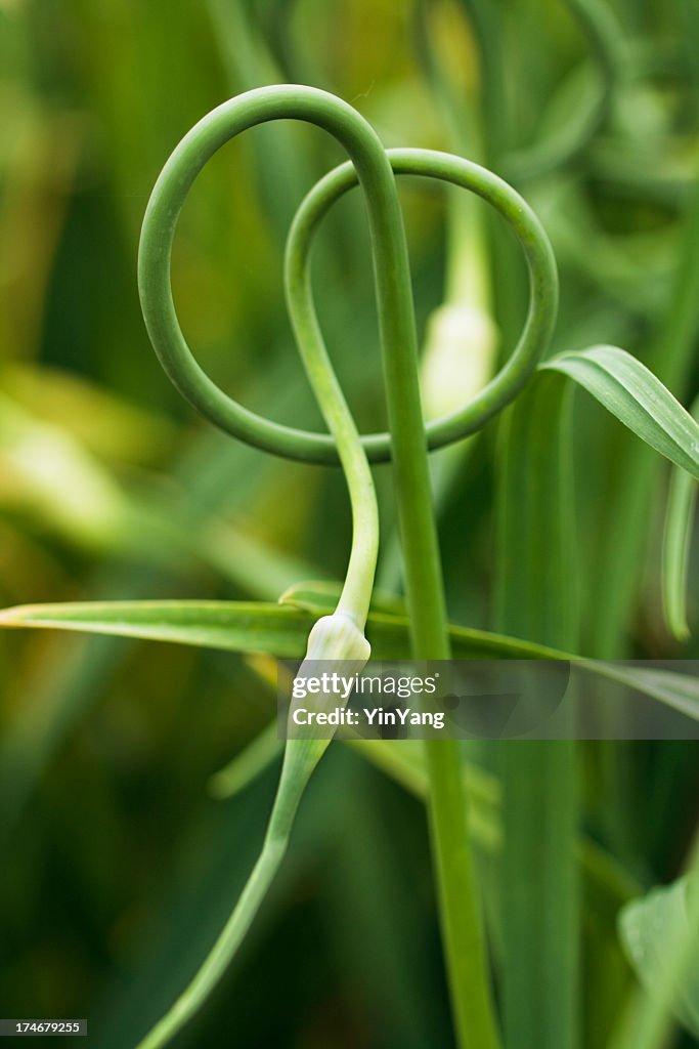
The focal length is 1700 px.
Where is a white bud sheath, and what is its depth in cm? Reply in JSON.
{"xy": [325, 675], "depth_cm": 31.1}
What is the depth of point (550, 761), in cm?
41.5
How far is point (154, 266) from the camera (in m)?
0.314
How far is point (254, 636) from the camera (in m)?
0.380
